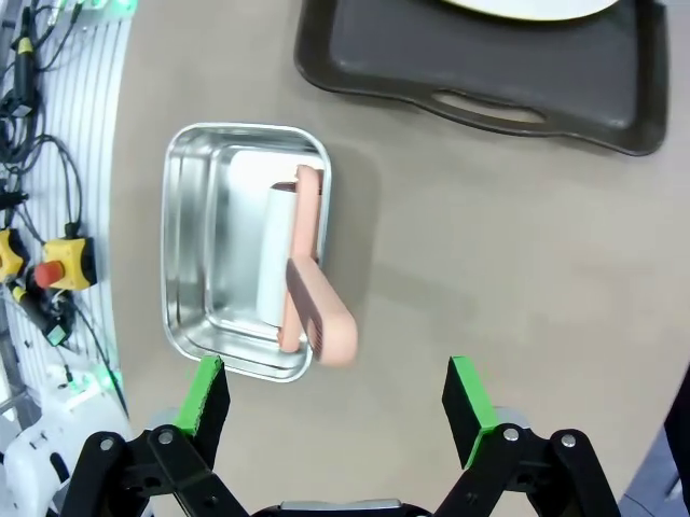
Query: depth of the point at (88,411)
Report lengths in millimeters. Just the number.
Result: 549
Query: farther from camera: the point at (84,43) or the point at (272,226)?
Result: point at (84,43)
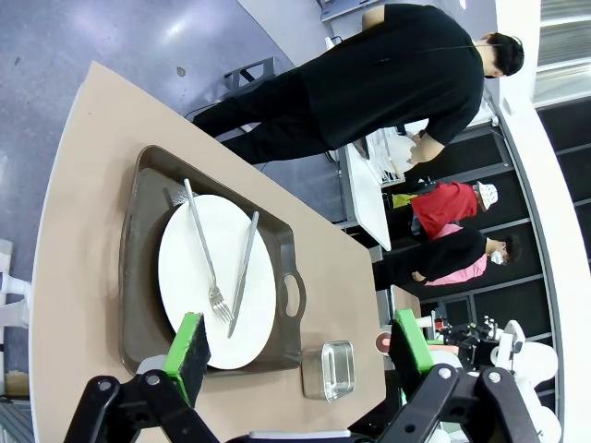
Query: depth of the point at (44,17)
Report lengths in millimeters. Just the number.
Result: 962
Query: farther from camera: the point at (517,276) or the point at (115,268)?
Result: point at (517,276)
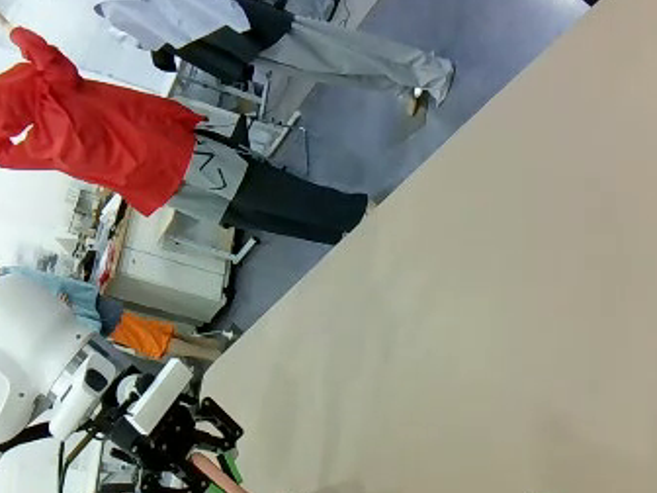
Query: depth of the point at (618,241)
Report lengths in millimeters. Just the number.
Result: 464
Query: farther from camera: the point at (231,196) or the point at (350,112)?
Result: point at (350,112)
